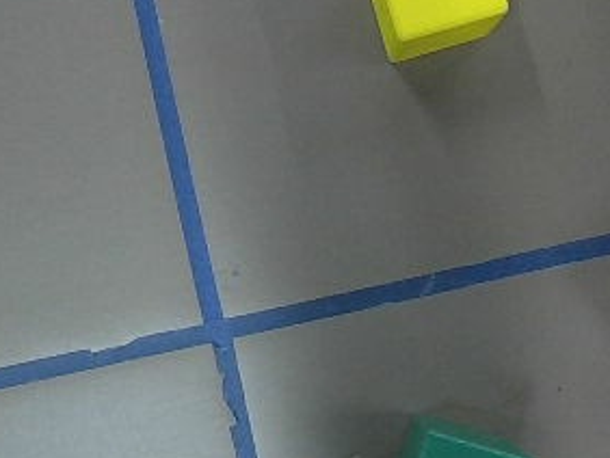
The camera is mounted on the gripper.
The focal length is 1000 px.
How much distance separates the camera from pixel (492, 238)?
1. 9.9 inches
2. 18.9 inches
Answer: 2. 18.9 inches
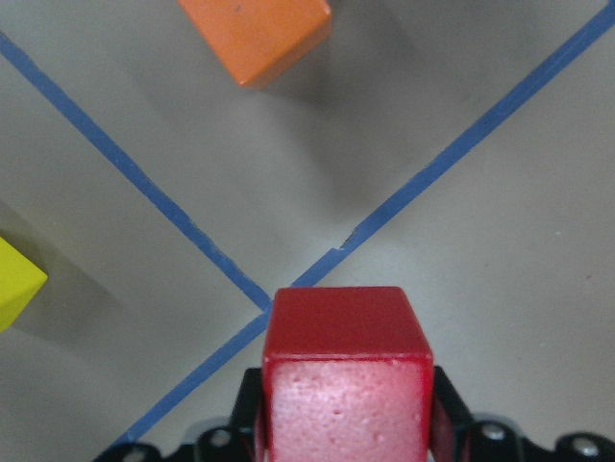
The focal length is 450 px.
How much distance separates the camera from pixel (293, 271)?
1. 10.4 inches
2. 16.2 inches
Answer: 1. 10.4 inches
